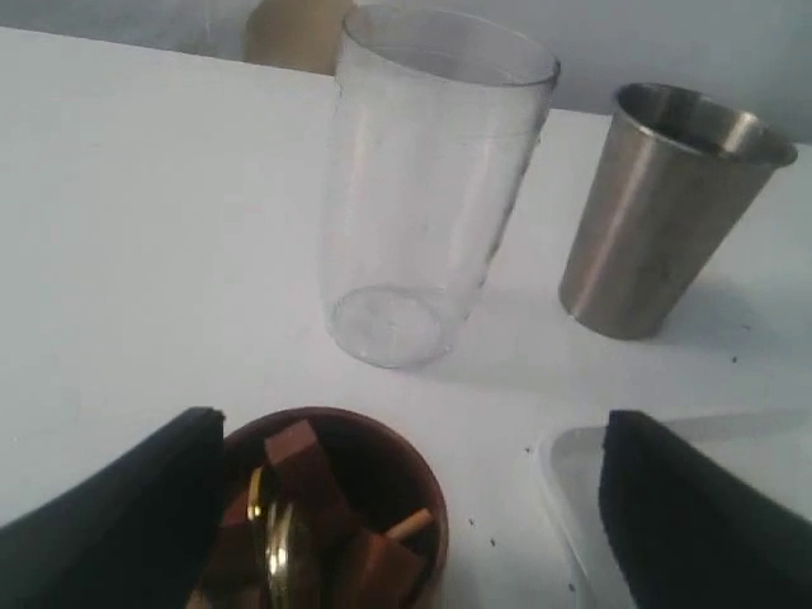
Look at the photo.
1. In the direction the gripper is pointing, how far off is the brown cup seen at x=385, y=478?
5.5cm
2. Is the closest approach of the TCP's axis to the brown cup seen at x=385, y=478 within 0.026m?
no
